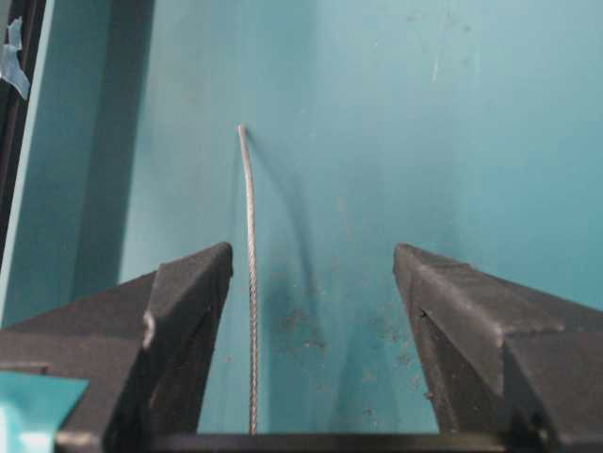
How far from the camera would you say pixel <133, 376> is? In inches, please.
3.5 inches

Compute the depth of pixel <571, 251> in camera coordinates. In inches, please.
7.6 inches

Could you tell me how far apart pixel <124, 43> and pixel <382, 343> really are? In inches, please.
5.1 inches

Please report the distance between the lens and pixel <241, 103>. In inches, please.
7.9 inches

